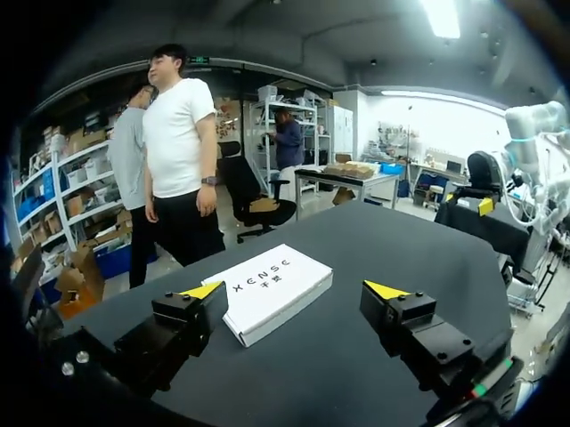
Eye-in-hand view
Now find how far point (341, 175) is from point (167, 277). Use m. No need to be exact.
Answer: 1.4
Need depth of point (400, 213) from the camera. Use m. No need to be exact.
Answer: 0.7
Which lies at the greater depth: point (341, 175) or point (347, 88)?
Answer: point (347, 88)
Which has the larger depth value, point (254, 365) or point (250, 102)?
Answer: point (250, 102)
